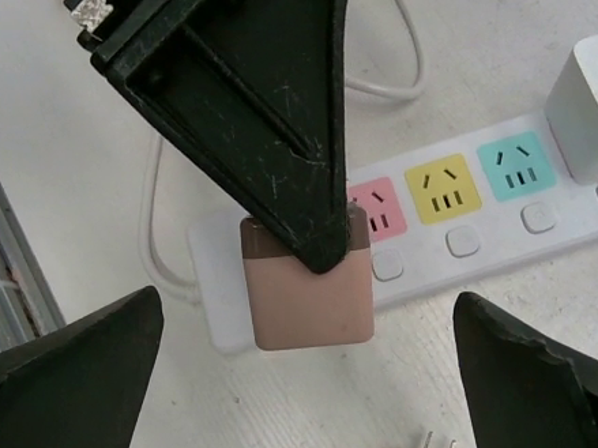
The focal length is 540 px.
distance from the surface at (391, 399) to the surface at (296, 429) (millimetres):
56
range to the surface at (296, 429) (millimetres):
294
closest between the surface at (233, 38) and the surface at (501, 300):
surface at (233, 38)
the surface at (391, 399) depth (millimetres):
290
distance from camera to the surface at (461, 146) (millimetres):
293
